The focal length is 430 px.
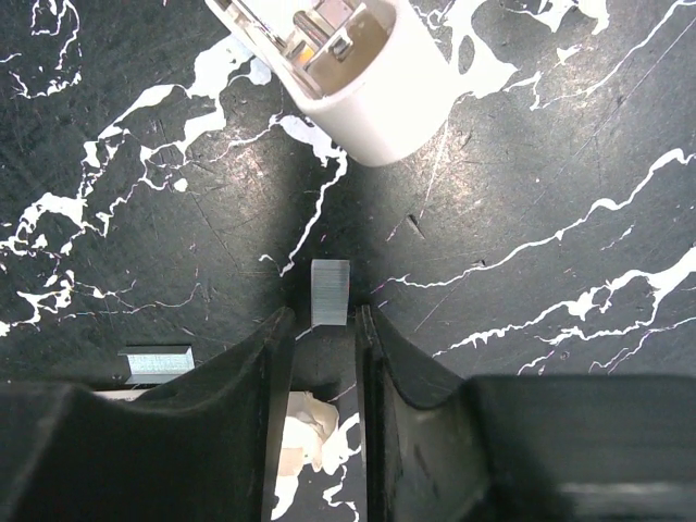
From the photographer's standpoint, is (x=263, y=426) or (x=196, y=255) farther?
(x=196, y=255)

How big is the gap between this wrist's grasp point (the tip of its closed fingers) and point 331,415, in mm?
42

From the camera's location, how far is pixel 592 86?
0.125 meters

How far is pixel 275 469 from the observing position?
10.4 centimetres

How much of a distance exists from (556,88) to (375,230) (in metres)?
0.068

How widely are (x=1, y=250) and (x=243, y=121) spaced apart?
95 millimetres

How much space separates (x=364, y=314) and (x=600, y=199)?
0.279 ft

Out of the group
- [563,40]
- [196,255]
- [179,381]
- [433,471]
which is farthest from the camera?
[196,255]

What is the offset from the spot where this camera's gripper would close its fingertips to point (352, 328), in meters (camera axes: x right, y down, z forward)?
(0.010, 0.006, 0.005)

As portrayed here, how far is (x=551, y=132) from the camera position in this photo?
13.0 centimetres

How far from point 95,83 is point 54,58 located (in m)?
0.012

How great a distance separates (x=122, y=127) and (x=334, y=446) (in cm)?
13.9

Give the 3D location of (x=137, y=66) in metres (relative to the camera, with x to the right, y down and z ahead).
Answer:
(-0.062, -0.058, 0.123)

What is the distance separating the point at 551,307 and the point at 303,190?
0.096 m

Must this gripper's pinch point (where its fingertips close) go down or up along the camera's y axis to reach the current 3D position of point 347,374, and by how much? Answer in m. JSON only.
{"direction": "down", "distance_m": 0.025}

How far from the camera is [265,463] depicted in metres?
0.089

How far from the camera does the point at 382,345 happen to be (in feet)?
0.334

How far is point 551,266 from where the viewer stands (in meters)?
0.146

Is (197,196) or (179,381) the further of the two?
(197,196)

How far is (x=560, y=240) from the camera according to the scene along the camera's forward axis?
5.60 inches

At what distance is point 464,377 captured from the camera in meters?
0.162

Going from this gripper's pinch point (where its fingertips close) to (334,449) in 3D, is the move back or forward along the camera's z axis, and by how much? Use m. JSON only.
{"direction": "forward", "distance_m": 0.025}

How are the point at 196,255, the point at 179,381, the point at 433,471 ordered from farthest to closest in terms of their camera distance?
the point at 196,255 → the point at 179,381 → the point at 433,471

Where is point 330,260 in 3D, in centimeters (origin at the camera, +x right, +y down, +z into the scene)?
(-0.6, -0.2, 14.5)

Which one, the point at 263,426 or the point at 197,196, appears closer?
the point at 263,426

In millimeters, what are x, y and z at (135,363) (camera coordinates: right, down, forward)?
(-80, 37, 159)

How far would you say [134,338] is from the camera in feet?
0.512
